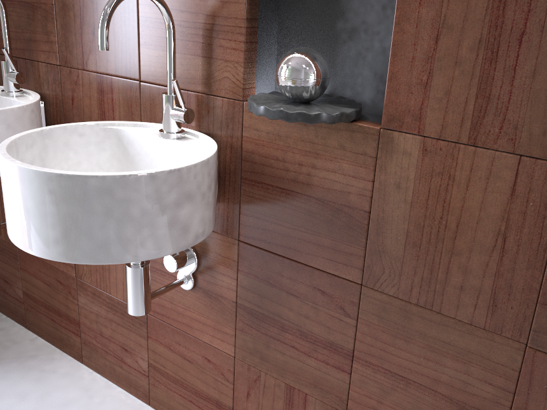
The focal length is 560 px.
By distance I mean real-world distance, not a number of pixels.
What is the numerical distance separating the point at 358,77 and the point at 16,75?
96cm

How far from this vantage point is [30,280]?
191 centimetres

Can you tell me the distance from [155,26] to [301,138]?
448 mm

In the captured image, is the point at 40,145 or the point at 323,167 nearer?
the point at 323,167

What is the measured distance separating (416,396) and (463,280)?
0.91 ft

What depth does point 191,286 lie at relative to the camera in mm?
1410

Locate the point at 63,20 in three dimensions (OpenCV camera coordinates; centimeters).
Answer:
(-54, -47, 146)

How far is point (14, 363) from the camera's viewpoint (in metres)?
1.84

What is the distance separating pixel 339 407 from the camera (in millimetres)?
1235

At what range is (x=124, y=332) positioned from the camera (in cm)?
166

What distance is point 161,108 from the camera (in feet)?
4.35

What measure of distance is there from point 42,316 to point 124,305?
48 cm

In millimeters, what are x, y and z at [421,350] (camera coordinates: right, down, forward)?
(283, 278, 1073)

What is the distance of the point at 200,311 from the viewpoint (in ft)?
4.70

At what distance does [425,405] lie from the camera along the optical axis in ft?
3.61

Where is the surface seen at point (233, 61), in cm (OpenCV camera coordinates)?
(-8, -30, 117)

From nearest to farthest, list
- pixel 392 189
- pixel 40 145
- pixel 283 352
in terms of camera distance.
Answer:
pixel 392 189 < pixel 40 145 < pixel 283 352

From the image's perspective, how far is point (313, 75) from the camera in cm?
101

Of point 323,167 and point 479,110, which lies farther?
point 323,167

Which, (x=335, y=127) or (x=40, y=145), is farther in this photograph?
(x=40, y=145)

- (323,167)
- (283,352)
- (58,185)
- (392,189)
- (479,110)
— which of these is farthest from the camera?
(283,352)

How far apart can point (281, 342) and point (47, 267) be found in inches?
36.4

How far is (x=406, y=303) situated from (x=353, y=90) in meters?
0.44
